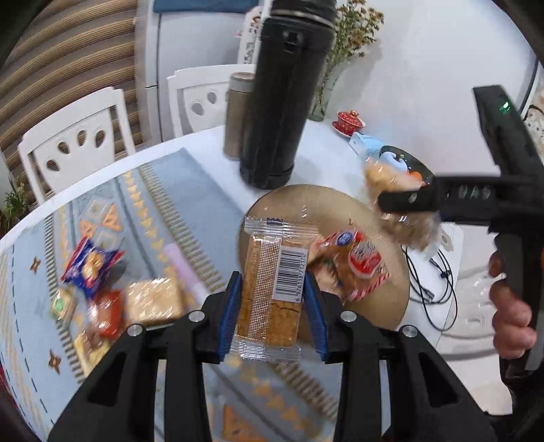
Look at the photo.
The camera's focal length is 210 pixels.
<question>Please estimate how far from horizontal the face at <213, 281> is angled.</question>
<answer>0 deg.</answer>
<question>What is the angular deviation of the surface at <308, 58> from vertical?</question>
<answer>0 deg.</answer>
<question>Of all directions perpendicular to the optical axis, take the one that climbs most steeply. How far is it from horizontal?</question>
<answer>40 deg.</answer>
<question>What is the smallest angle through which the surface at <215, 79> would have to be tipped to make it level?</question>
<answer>81 deg.</answer>
